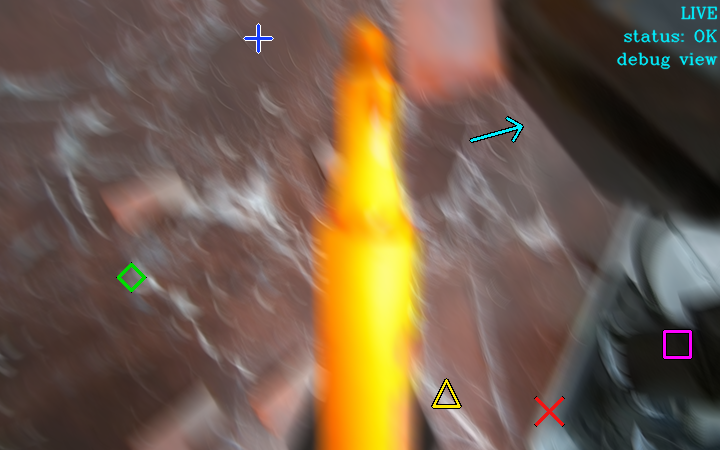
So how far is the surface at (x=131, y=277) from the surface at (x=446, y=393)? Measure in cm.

20.6

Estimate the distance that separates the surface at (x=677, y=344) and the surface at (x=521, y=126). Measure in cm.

24.9

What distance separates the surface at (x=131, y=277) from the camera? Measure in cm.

17.1

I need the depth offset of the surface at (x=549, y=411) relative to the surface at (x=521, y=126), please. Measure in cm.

-12.4

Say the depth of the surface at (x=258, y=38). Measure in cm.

25.3

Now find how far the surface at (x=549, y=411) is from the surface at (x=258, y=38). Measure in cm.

36.8

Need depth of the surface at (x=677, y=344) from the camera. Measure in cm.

25.7

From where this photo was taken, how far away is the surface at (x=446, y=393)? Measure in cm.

22.8

